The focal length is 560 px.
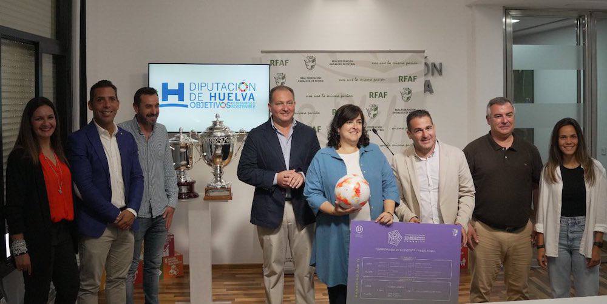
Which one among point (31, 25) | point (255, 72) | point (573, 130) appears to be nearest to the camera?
point (573, 130)

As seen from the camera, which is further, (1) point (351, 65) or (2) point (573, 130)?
(1) point (351, 65)

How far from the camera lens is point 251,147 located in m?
3.25

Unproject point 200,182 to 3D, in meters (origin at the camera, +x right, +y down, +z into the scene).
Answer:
(-0.91, 0.27, 4.91)

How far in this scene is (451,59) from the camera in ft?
16.7

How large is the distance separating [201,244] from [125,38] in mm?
2093

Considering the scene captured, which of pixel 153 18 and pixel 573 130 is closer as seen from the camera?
pixel 573 130

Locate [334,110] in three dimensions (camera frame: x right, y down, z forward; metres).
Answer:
(0.27, -0.37, 4.97)

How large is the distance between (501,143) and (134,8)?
10.8 ft

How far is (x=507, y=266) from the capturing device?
3.18 meters

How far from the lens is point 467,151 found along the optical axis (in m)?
3.19

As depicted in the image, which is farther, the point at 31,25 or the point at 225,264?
the point at 225,264

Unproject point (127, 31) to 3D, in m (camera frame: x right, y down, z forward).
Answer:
(-1.52, -1.03, 4.80)

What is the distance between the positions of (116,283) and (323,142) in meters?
2.34

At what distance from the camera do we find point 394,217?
284 cm

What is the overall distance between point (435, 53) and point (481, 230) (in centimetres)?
236

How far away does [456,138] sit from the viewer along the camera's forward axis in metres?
5.13

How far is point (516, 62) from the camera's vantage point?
5.12m

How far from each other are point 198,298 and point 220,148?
1040 millimetres

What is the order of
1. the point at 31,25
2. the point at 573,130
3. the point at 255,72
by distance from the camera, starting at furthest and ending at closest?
the point at 255,72 → the point at 31,25 → the point at 573,130

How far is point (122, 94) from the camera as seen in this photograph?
479cm

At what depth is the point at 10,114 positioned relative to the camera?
3564 mm

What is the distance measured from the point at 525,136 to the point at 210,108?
290 cm
